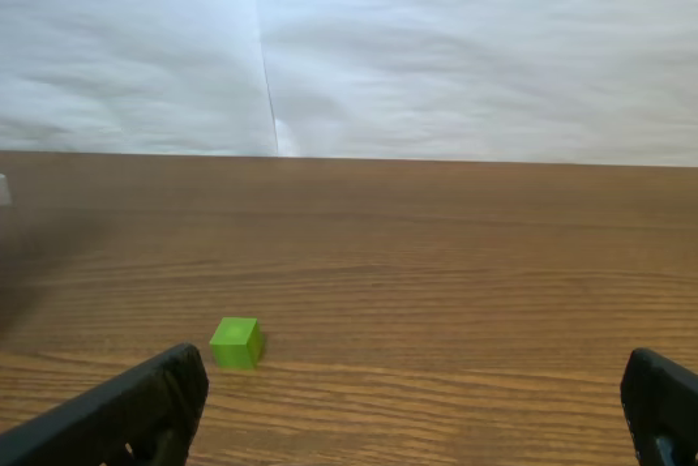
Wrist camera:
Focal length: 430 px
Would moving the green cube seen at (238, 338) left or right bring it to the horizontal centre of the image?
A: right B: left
A: right
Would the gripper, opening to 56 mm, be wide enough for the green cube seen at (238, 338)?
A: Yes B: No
A: Yes
